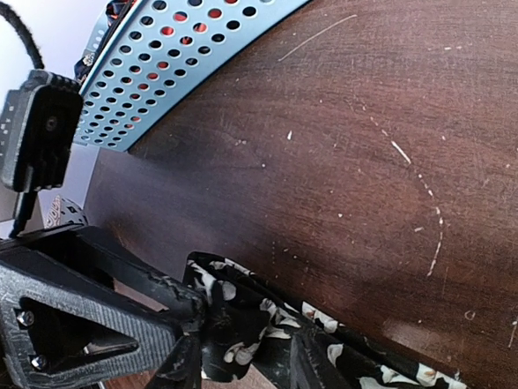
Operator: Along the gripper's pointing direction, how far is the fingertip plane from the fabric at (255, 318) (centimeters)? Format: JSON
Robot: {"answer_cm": 2.2}
